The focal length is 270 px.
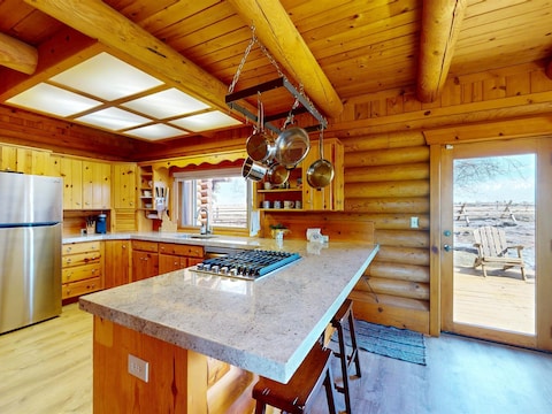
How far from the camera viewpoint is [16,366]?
2241 mm

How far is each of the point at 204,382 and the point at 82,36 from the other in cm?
228

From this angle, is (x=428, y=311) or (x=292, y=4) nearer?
(x=292, y=4)

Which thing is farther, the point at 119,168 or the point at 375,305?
the point at 119,168

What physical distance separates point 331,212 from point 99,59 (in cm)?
273

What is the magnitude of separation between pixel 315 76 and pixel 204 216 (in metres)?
2.77

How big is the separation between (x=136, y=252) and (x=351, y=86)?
3.68m

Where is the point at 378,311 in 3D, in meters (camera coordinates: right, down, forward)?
(1.19, 1.20, 3.09)

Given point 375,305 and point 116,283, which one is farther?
point 116,283

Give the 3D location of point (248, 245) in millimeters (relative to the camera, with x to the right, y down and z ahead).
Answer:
(-308, 440, 3047)

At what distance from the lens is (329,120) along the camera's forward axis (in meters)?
3.24

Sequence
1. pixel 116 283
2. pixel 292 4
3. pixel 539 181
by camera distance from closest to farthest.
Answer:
pixel 292 4
pixel 539 181
pixel 116 283

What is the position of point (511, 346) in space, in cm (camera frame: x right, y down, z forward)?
(226, 134, 257)

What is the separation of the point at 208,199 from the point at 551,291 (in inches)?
169

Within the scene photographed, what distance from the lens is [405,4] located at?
1688 mm

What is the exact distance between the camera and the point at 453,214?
2.82 metres

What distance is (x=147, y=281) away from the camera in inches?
60.4

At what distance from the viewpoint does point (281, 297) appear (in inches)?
48.7

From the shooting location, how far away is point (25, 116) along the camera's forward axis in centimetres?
363

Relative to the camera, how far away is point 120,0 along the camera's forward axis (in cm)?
167

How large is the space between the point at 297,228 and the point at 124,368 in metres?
2.63

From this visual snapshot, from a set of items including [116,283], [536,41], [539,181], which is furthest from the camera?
[116,283]

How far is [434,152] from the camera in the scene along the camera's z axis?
112 inches
